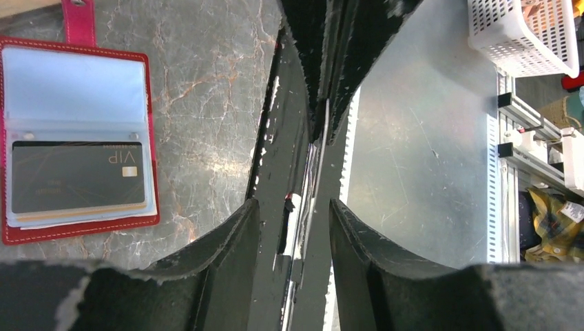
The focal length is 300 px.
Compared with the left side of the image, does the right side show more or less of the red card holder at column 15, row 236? less
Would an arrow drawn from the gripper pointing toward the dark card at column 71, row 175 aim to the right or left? left
